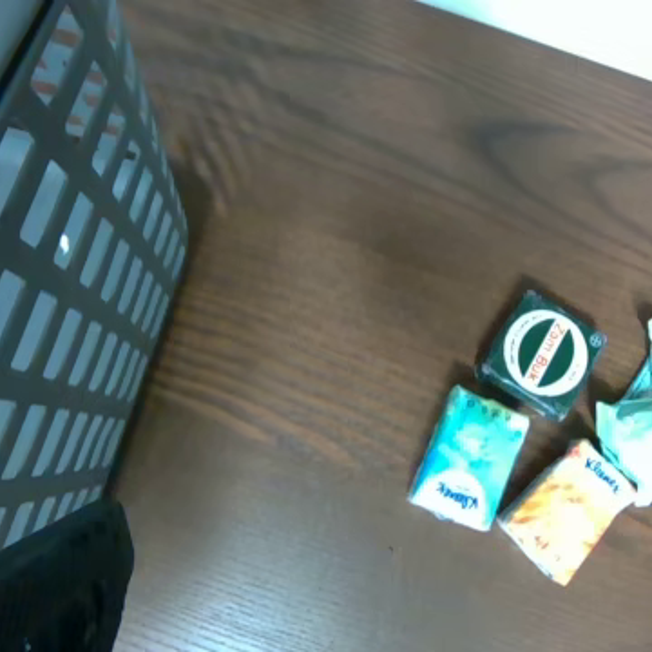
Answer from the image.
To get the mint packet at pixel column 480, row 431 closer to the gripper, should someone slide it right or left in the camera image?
left
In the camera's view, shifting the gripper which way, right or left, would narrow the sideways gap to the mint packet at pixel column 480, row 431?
right
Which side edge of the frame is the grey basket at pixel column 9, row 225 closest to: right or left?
left
